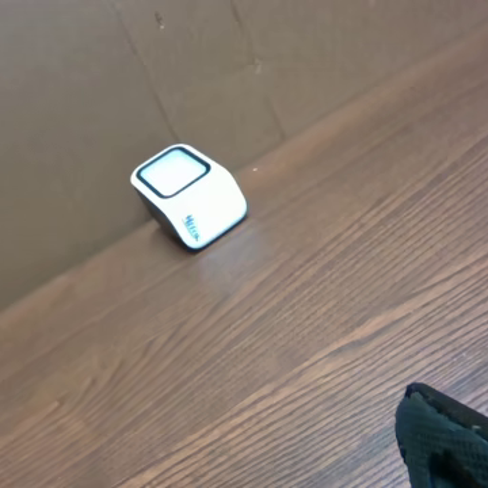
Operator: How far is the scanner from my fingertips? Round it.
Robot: 16 in
